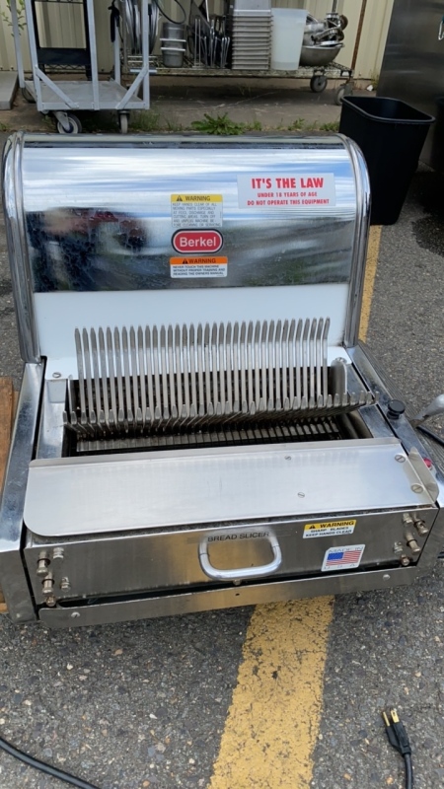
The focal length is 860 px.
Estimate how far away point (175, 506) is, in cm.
113.1
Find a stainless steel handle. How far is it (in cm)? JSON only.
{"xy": [241, 570], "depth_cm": 113.4}
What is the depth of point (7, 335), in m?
1.89
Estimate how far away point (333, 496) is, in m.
1.15
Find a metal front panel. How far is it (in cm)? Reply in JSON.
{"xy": [216, 486], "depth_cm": 115.6}
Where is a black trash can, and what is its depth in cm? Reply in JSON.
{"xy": [386, 148], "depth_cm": 235.7}
